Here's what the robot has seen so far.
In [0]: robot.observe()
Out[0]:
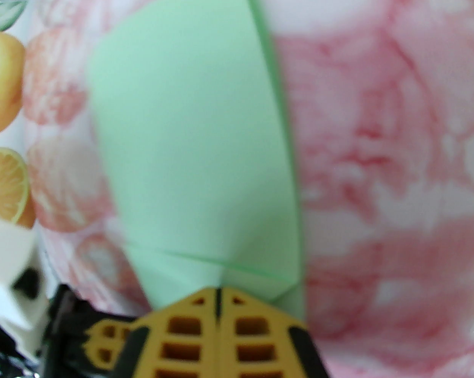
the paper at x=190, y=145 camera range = 9.1 centimeters
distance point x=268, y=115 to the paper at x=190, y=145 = 3.4 centimeters
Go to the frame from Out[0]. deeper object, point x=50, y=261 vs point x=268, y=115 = Point x=50, y=261
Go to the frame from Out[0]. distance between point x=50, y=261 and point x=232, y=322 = 61.7 centimeters
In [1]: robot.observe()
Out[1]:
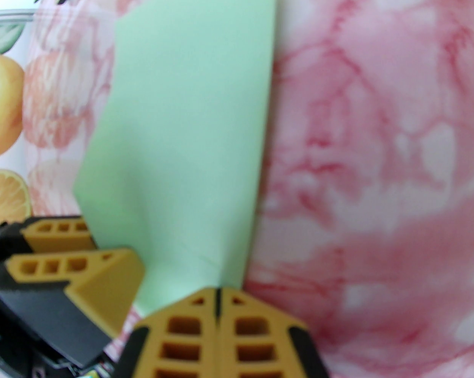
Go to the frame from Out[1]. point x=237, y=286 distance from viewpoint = 8.8 centimeters
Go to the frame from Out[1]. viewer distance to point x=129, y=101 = 10.1 centimeters
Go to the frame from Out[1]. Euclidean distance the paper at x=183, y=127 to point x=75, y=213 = 17.4 centimeters
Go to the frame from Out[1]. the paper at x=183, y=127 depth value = 8.5 centimeters
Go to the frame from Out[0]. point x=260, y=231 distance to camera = 8.2 centimeters
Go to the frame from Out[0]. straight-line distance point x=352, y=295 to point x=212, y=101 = 7.8 centimeters
